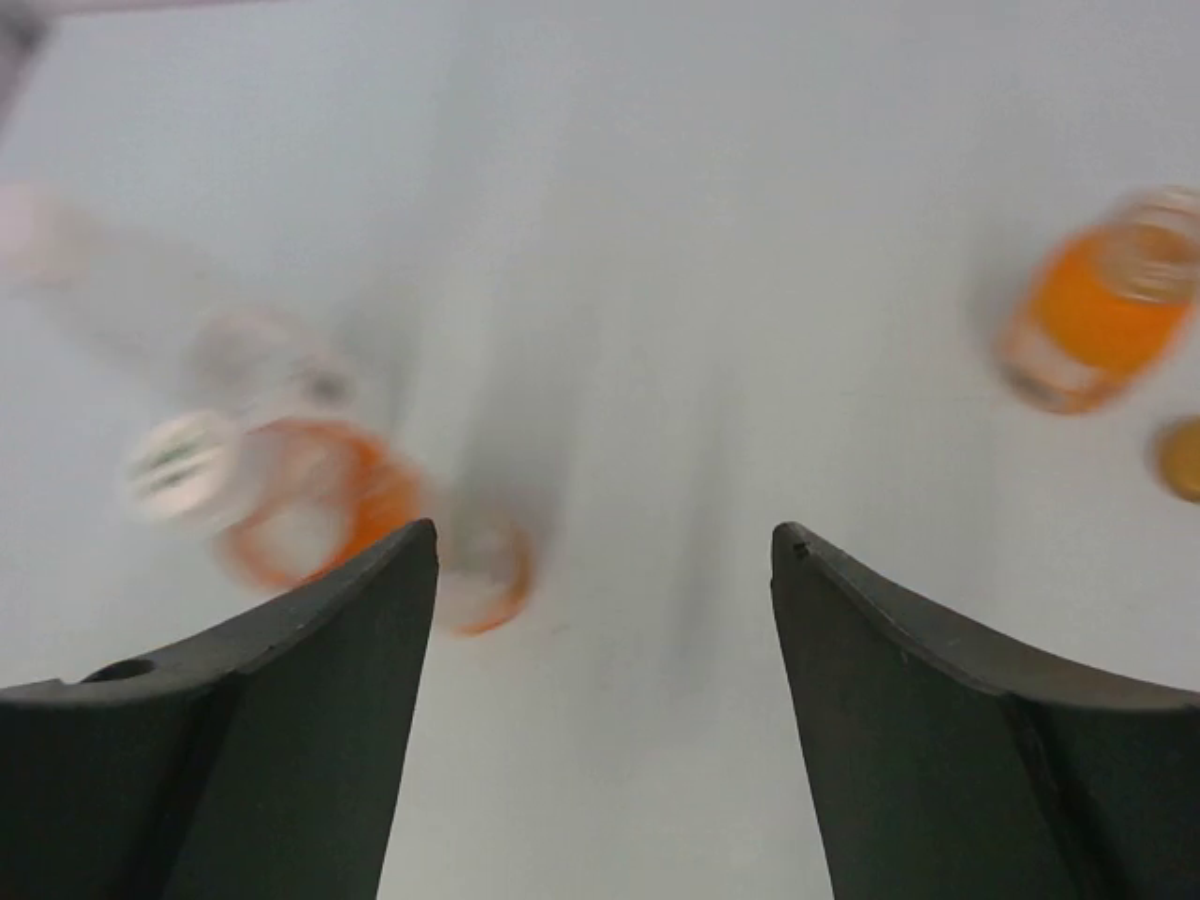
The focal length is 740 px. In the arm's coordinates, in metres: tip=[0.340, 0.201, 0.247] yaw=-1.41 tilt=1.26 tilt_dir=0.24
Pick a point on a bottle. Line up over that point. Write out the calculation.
Bottle: pixel (1110, 304)
Spot straight below the gripper: (721, 652)
Gap right in the picture ≈ 0.168 m
Gap up in the picture ≈ 0.119 m
Picture right, in the arm's axes = (cos(yaw), sin(yaw)) = (cos(-1.41), sin(-1.41)) = (0.160, -0.987)
Picture up, in the arm's axes = (-sin(yaw), cos(yaw)) = (0.987, 0.160)
Move = gap right · picture right + gap up · picture up = 0.168 · (0.160, -0.987) + 0.119 · (0.987, 0.160) = (0.144, -0.147) m
Goal = tip + move = (0.340, 0.201) + (0.144, -0.147) = (0.484, 0.054) m
Length of the move = √(0.144² + (-0.147)²) = 0.206 m
Already lined up (within 0.02 m)? 0.206 ≥ 0.02, so no
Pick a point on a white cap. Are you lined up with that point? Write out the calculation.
White cap: pixel (47, 235)
Spot straight below the gripper: (721, 652)
Gap right in the picture ≈ -0.195 m
Gap up in the picture ≈ 0.120 m
Picture right, in the arm's axes = (cos(yaw), sin(yaw)) = (cos(-1.41), sin(-1.41)) = (0.160, -0.987)
Picture up, in the arm's axes = (-sin(yaw), cos(yaw)) = (0.987, 0.160)
Move = gap right · picture right + gap up · picture up = -0.195 · (0.160, -0.987) + 0.120 · (0.987, 0.160) = (0.087, 0.212) m
Goal = tip + move = (0.340, 0.201) + (0.087, 0.212) = (0.427, 0.413) m
Length of the move = √(0.087² + 0.212²) = 0.229 m
Lined up (within 0.02 m)? 0.229 ≥ 0.02, so no
